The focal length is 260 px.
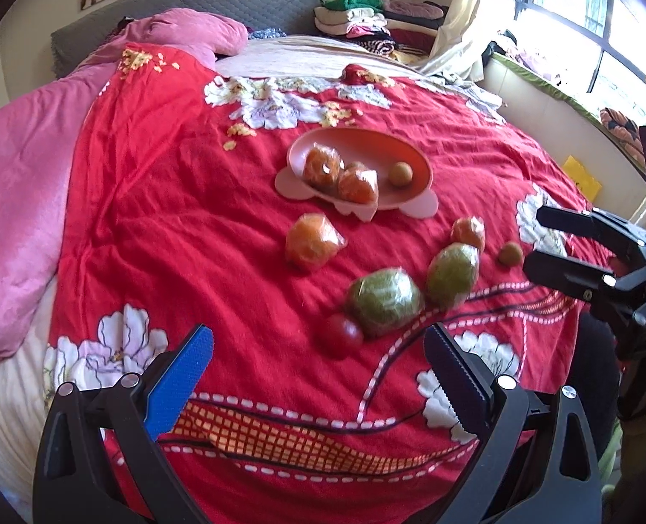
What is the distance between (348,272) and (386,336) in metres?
0.06

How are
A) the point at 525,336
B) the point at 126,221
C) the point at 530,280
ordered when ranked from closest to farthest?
the point at 530,280 → the point at 525,336 → the point at 126,221

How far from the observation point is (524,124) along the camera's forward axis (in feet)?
3.95

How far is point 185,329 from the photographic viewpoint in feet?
0.50

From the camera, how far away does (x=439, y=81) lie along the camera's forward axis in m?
1.26

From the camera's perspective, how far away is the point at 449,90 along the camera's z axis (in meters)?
0.54

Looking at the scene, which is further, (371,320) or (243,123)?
(243,123)

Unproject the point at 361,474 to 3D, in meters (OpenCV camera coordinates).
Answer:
(0.025, 0.132, 0.122)

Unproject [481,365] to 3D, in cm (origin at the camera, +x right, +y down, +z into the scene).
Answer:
(5.7, 3.7, 7.6)

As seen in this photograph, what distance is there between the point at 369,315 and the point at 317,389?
5.7 cm

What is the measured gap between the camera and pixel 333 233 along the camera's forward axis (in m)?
0.19

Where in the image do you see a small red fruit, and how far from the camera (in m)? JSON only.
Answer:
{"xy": [341, 334], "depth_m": 0.164}

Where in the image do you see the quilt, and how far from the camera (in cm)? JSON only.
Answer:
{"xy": [498, 283], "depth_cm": 20.8}

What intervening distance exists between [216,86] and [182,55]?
104mm

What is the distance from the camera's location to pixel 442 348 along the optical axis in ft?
0.31

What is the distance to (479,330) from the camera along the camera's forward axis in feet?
0.60

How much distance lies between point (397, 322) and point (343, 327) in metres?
0.04

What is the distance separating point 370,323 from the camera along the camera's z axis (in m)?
0.17

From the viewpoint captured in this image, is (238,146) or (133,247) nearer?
(133,247)
